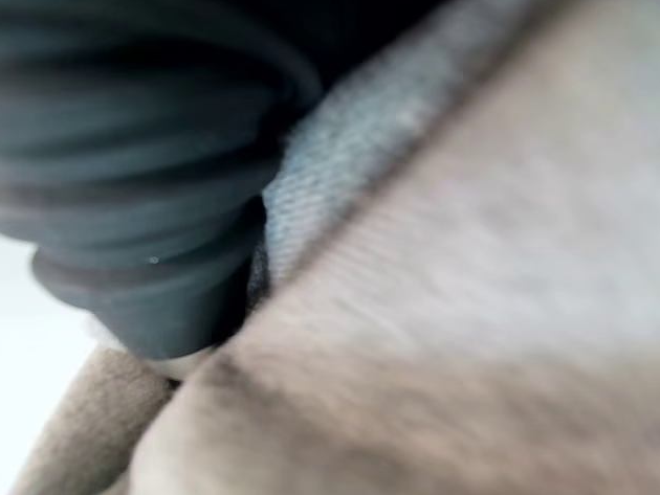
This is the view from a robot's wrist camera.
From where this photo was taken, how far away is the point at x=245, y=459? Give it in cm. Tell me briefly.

The estimated depth of the point at x=245, y=459 from the camera is 6.2 cm.

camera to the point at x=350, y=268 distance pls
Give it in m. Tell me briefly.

The point at x=350, y=268 lies at roughly 0.066 m from the camera.

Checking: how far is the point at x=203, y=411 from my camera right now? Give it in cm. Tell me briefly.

Seen from the camera, the point at x=203, y=411 lies at a depth of 6.6 cm.

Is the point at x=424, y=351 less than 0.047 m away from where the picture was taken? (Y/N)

N.

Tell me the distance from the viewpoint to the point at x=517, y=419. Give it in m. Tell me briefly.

Measured from the camera, the point at x=517, y=419 is 0.073 m away.

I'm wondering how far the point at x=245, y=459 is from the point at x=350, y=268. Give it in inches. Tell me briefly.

The distance of the point at x=350, y=268 from the point at x=245, y=459 is about 1.7 in.

